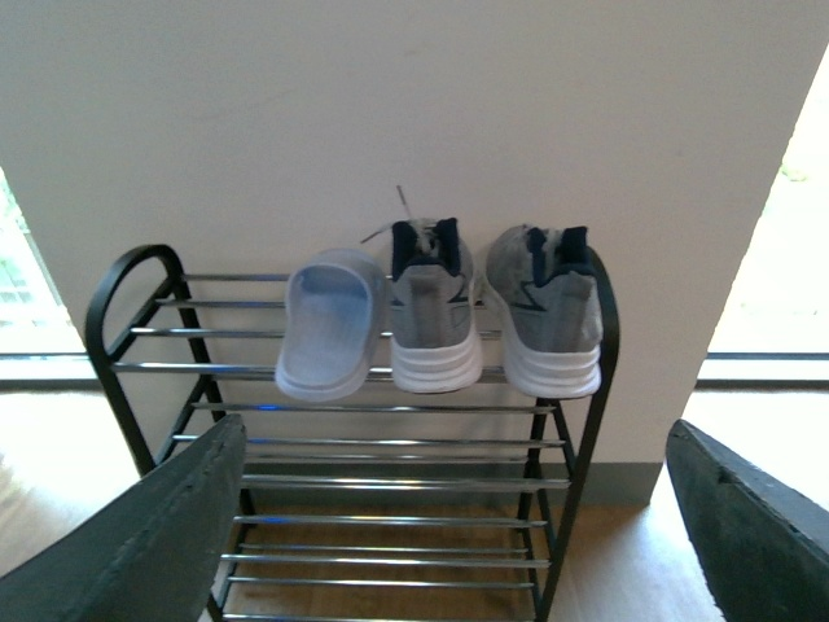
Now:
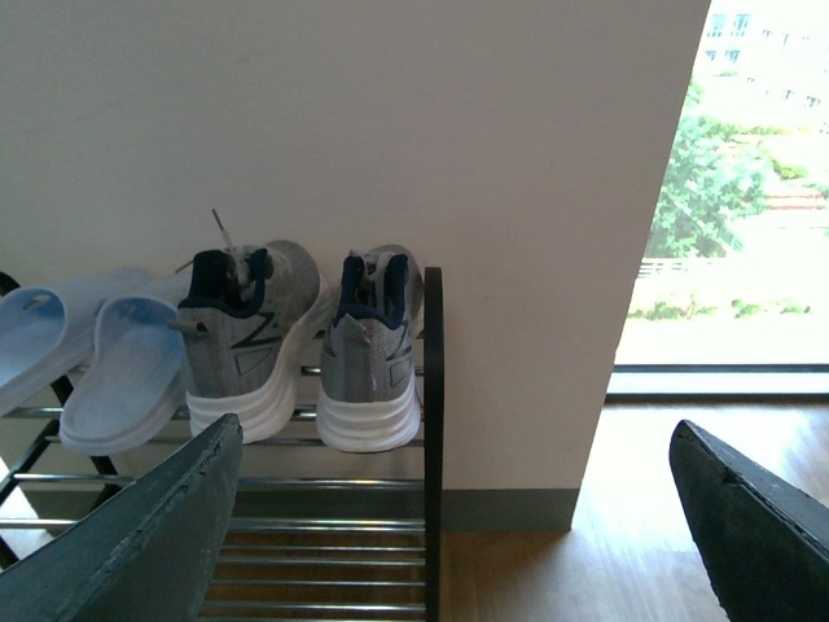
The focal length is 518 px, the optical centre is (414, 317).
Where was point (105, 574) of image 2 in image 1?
on the gripper
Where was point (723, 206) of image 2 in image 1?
hidden
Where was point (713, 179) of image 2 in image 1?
hidden
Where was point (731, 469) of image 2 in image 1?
on the gripper
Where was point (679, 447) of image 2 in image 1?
on the gripper
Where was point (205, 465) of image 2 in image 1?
on the gripper
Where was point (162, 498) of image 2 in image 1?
on the gripper
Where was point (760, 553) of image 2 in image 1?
on the gripper
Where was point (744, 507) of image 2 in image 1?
on the gripper
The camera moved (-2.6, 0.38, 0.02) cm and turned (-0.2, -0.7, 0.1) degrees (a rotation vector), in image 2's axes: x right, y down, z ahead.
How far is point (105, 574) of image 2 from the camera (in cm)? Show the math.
In image 1: it moves with the camera, so can't triangulate
Depth ≈ 6.1 cm
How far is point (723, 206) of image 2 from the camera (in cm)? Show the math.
In image 1: hidden, so can't triangulate
Depth ≈ 109.2 cm
